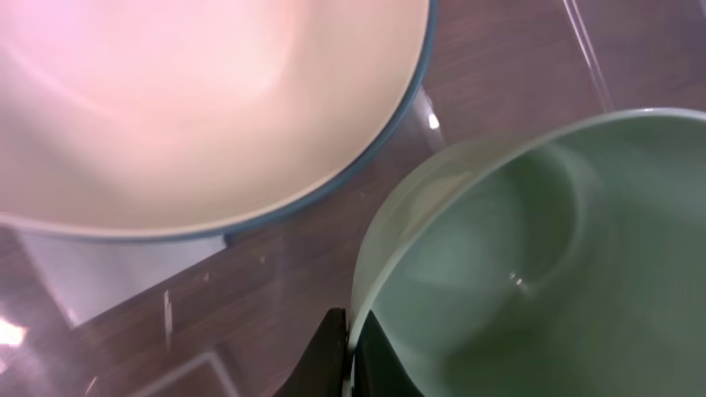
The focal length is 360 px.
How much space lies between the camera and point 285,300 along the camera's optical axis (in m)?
0.188

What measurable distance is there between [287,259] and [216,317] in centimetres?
4.4

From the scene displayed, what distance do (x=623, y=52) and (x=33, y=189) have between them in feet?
1.270

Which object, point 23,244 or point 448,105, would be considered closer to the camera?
point 23,244

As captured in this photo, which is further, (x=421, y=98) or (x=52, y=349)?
(x=421, y=98)

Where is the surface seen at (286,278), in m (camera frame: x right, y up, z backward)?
(-0.035, -0.042, -0.189)

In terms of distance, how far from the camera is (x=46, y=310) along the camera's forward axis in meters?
0.154

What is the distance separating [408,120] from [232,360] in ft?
0.540

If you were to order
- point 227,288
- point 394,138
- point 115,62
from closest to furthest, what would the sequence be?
point 115,62, point 227,288, point 394,138

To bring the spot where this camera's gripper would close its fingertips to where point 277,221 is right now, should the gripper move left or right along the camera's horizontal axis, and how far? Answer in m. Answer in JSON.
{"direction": "left", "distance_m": 0.039}

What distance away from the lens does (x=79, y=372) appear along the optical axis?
0.156 m

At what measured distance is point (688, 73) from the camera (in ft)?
1.048

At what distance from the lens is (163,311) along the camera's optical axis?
0.553 feet

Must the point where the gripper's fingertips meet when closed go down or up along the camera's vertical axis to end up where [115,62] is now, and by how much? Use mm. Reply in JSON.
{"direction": "up", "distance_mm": 92}

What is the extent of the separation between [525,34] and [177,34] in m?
0.230

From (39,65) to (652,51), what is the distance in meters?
0.421

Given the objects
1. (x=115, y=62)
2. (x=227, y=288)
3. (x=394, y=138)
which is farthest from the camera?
(x=394, y=138)

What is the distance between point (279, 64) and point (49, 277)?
0.140 m

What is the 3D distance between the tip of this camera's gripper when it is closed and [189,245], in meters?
0.111

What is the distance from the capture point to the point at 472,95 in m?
0.238

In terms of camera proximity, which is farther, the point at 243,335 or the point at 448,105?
the point at 448,105

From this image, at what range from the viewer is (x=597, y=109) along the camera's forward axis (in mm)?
277

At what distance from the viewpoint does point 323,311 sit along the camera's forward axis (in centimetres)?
19.4

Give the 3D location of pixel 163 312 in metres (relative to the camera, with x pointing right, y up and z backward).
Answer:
(-0.090, -0.054, -0.168)

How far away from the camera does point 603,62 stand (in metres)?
0.283

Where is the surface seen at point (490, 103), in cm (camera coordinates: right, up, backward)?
(9.3, 6.5, -24.2)

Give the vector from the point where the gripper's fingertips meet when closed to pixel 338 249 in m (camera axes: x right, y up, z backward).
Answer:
(-0.008, 0.006, -0.103)
